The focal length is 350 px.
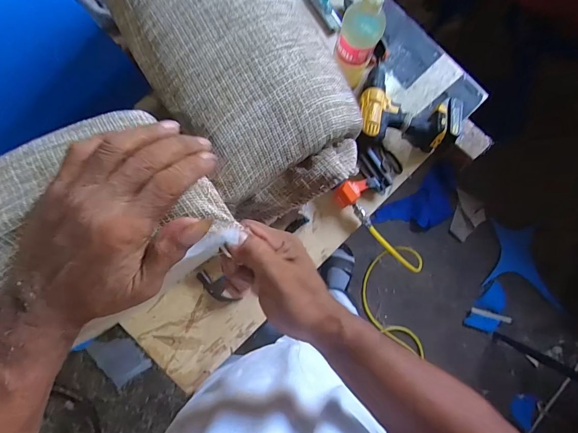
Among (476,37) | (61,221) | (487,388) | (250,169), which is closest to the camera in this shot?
(61,221)

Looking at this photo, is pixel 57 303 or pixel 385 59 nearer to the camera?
pixel 57 303

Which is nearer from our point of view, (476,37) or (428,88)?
(428,88)

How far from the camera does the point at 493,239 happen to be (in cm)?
123.5

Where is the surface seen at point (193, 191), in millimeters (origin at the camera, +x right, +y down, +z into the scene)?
(-79, -21, 291)

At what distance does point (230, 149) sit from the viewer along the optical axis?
301 mm

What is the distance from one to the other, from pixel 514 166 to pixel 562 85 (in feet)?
1.043

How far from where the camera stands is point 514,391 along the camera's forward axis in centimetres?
118.0

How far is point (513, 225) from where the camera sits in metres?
1.364

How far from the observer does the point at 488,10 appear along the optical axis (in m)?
1.252

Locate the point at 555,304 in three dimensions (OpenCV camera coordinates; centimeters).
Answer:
(97.3, 32.0, 123.8)

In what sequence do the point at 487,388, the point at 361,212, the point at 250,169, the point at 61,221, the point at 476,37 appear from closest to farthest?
the point at 61,221, the point at 250,169, the point at 361,212, the point at 487,388, the point at 476,37

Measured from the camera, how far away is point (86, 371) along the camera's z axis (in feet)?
3.845

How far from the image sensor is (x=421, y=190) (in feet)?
4.194

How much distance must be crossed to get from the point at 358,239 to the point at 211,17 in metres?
1.011

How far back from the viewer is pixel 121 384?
46.33 inches

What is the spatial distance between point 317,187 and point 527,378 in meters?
1.322

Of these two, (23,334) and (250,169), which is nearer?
(23,334)

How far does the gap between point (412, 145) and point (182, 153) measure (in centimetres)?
66.5

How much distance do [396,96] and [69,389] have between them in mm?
1342

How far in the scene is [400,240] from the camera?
4.111 ft

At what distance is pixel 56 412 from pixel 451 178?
155.5cm

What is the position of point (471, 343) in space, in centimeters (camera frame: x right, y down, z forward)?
(64.5, 44.6, 120.5)
